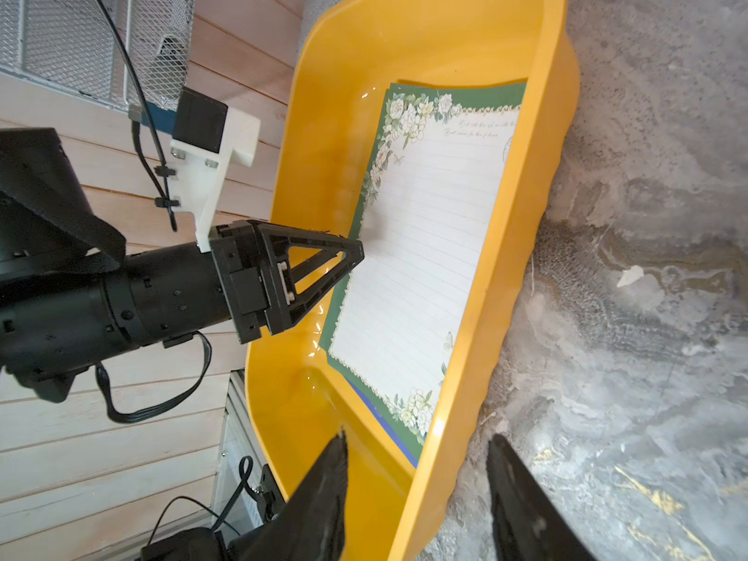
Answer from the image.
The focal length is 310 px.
Input: Is the tool tip left of the small white scrap at column 631, row 275?
(1) Yes
(2) No
Output: 1
Input: how far ahead along the gripper direction is the small white scrap at column 631, row 275
Round it.
Output: 3 inches
Input: Does pointing the jaws straight at the small white scrap at column 631, row 275 require an upward or a downward shift in the gripper camera image?
(1) down
(2) up
Output: 2
